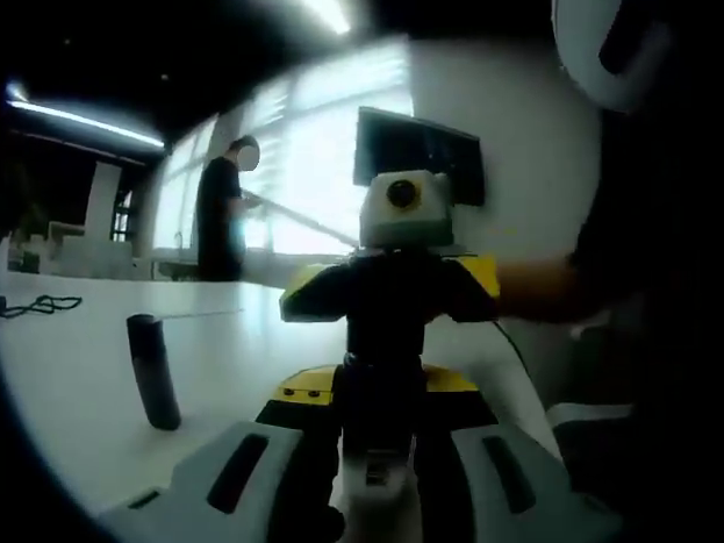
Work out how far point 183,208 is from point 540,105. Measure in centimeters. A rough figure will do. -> 370
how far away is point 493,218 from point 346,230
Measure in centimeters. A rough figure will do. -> 85
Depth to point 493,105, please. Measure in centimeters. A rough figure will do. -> 109
